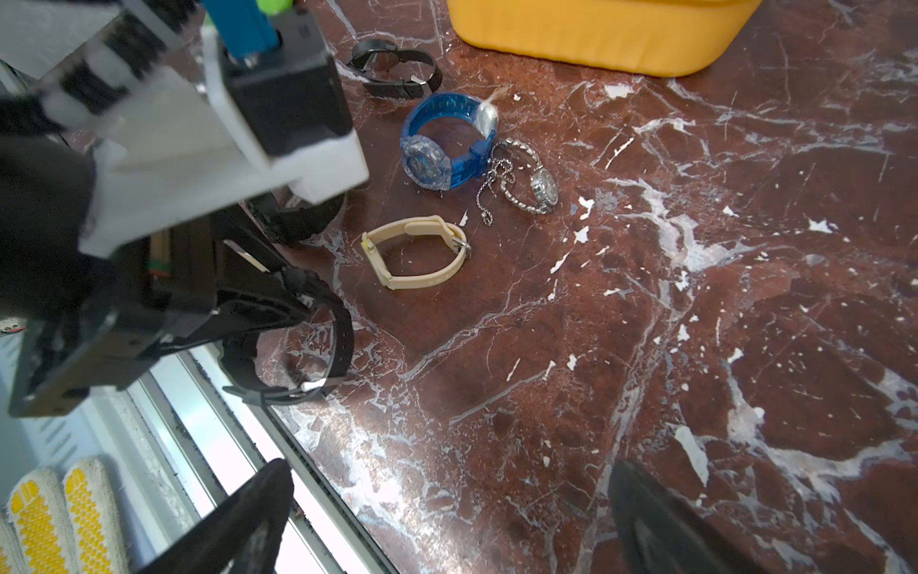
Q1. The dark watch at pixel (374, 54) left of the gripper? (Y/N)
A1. Y

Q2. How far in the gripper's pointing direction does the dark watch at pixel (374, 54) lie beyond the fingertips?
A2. About 0.265 m

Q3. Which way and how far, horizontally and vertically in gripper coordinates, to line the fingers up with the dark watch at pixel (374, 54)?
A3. Left: 0.065 m; up: 0.131 m

